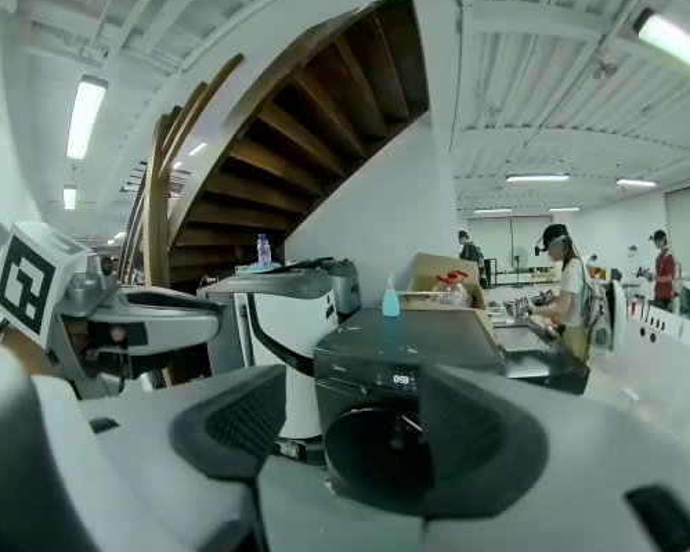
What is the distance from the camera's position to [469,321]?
80.7 cm

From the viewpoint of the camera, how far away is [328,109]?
111.8 cm

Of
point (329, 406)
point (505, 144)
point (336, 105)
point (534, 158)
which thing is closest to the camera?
point (329, 406)

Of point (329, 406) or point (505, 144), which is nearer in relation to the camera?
point (329, 406)

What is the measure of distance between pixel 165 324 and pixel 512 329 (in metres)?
1.86

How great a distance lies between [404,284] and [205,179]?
1.83 meters

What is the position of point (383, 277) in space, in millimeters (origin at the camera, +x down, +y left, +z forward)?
(15, -383, 2047)

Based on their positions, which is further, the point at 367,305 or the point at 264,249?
the point at 367,305

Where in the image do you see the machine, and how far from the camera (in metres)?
(386, 390), 0.579 metres

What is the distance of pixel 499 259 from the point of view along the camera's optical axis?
5098 mm

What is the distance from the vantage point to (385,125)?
165.1 centimetres

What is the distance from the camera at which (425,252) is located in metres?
1.89

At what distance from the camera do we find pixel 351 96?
1.14 meters

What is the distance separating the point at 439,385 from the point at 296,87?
4.488 ft

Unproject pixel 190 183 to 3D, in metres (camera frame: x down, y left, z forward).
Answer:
(-0.573, 0.990, 1.080)

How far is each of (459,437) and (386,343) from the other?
2.173 ft

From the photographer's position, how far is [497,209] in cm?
467.9

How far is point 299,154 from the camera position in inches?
55.46
